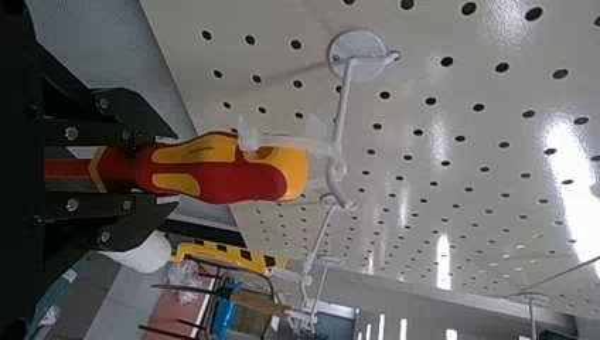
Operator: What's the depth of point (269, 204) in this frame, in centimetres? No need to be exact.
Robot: 36 centimetres
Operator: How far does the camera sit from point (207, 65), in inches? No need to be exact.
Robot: 8 inches
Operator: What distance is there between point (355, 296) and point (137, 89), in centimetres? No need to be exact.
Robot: 237 centimetres
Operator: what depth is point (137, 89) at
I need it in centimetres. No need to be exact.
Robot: 30 centimetres
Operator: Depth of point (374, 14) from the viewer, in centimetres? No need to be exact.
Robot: 16 centimetres
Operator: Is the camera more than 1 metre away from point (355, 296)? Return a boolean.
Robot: True
